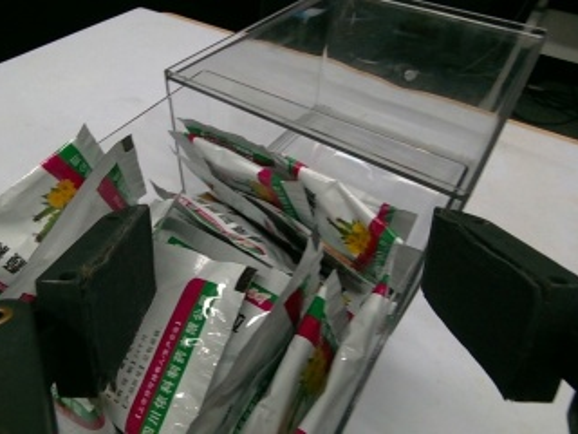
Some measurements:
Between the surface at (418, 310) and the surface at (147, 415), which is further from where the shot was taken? the surface at (418, 310)
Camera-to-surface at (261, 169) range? 184 mm
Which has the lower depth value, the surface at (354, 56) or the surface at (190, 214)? the surface at (190, 214)
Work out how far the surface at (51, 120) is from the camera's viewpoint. 346 mm
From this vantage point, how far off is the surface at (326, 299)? 123 mm
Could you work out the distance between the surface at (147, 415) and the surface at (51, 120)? 323 mm
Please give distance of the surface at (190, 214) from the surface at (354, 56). 237 mm
